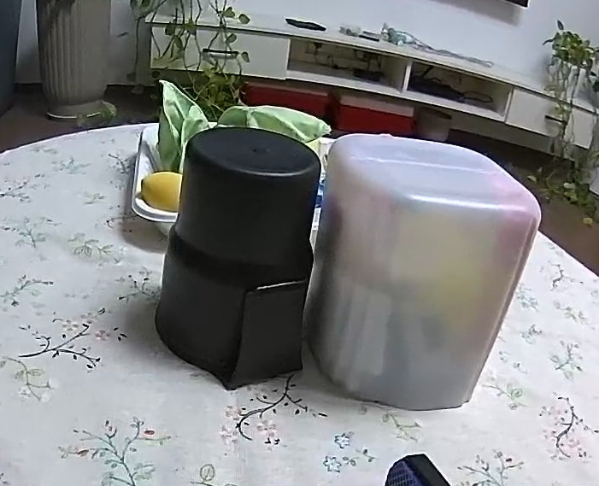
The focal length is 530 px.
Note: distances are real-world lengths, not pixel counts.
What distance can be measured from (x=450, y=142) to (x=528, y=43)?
68.2cm

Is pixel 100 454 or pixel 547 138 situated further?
pixel 547 138

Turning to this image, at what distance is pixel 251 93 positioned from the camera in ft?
6.761

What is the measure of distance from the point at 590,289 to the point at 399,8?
6.580 feet

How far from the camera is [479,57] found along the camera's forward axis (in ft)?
7.527

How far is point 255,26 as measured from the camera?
1.823 metres

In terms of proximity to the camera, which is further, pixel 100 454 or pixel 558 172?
pixel 558 172

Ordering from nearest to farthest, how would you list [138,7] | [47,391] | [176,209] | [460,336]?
[47,391]
[460,336]
[176,209]
[138,7]

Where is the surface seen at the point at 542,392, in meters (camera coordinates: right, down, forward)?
(0.168, 0.091, 0.319)

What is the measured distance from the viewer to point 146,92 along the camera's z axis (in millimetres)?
1993

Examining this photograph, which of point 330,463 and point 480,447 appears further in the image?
point 480,447

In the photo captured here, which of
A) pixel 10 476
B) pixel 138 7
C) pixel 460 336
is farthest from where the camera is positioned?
pixel 138 7

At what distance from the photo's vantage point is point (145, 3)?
5.864ft

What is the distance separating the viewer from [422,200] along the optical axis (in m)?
0.234

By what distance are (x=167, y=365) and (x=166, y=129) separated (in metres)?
0.225

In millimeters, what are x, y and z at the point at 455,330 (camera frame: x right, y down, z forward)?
(82, 42, 262)

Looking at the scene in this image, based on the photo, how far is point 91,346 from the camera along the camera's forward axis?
0.270m

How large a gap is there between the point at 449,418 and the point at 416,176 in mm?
136

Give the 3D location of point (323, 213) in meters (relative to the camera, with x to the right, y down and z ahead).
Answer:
(0.013, -0.015, 0.277)

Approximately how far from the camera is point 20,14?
5.924 feet

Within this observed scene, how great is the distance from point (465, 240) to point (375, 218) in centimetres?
4.5

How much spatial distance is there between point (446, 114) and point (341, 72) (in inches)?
19.86

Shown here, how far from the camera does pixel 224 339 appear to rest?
0.265 m
